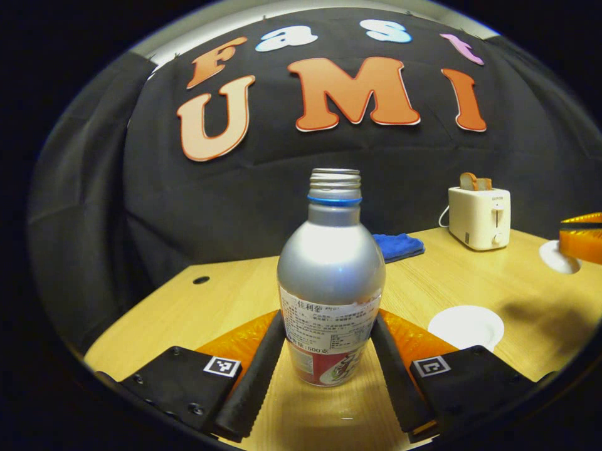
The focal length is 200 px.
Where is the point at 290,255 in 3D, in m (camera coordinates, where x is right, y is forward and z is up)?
(-0.005, 0.096, -0.016)

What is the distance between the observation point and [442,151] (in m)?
0.46

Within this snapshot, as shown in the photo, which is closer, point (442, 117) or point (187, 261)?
point (442, 117)

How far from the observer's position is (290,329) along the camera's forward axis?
4.08 inches

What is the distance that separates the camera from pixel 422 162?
473 mm

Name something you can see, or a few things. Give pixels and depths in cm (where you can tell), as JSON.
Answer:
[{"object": "water bottle", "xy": [331, 275]}, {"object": "wooden table", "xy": [486, 281], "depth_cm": 21.5}]

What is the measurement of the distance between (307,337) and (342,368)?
0.05 metres

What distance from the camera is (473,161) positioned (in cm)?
44.4

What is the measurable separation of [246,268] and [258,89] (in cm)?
60.2

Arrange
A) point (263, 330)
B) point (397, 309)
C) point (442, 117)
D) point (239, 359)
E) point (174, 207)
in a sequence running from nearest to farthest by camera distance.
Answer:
1. point (239, 359)
2. point (263, 330)
3. point (397, 309)
4. point (442, 117)
5. point (174, 207)

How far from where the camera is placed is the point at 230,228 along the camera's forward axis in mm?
601

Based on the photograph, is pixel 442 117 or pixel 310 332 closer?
pixel 310 332

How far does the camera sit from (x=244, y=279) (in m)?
0.48

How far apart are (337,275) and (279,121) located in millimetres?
531

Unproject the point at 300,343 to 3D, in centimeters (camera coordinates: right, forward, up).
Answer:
(-0.3, 9.9, -7.9)

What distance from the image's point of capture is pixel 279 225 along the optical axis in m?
0.58

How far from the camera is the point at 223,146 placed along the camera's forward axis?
52.2 centimetres

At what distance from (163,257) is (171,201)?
263 mm
